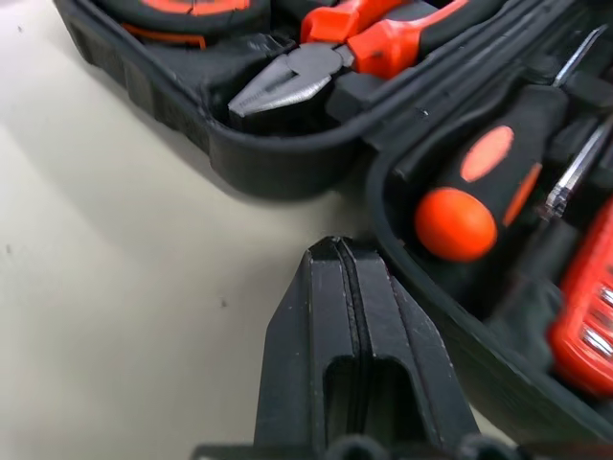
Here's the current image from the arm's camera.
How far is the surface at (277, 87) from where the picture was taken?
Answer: 12.0 cm.
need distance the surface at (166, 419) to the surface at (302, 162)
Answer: 7.0 cm.
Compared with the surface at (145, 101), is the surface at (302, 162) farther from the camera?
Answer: No.
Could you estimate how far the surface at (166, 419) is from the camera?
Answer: 8.3 cm.
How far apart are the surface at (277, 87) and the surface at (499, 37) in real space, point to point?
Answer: 9.2 cm.
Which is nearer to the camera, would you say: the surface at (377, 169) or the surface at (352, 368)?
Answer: The surface at (352, 368).
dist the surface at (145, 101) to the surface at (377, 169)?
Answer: 8.1 cm.
